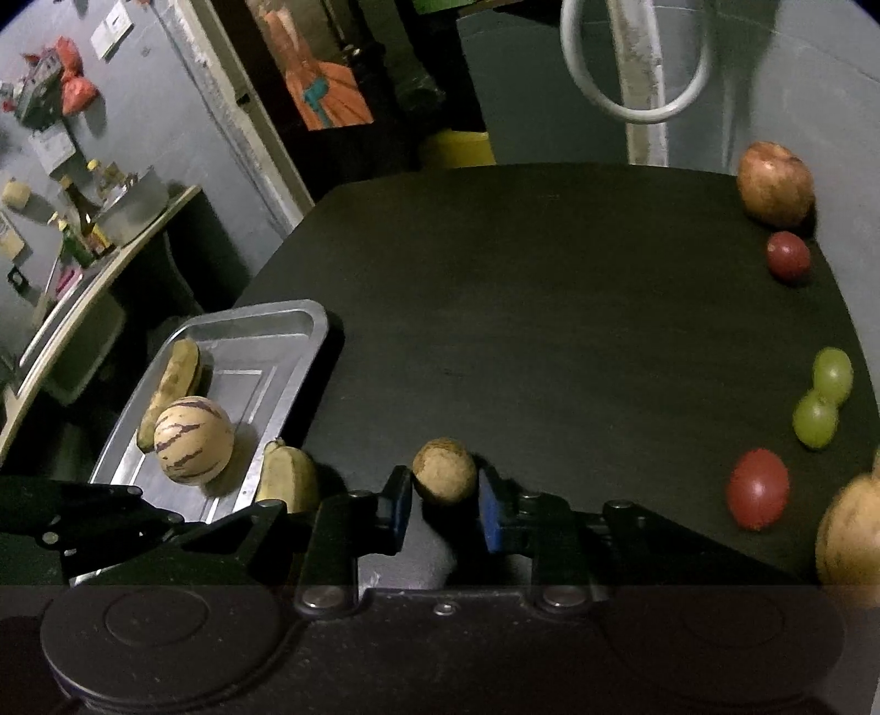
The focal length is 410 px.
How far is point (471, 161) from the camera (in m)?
1.454
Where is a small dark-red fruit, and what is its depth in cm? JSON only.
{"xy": [788, 256], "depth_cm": 17.3}
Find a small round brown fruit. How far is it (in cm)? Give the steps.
Position in the image: (444, 471)
Edges: (430, 441), (460, 501)
Span in the image = sqrt((460 - 430)^2 + (501 - 441)^2) = 67 px
Actual span: about 2.5 cm
Depth = focal length * actual span / span in the image = 410 * 2.5 / 67 = 15.3 cm
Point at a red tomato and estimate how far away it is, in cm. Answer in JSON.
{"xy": [758, 488], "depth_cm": 11.5}
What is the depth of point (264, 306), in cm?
29.0
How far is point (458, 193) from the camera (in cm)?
33.9
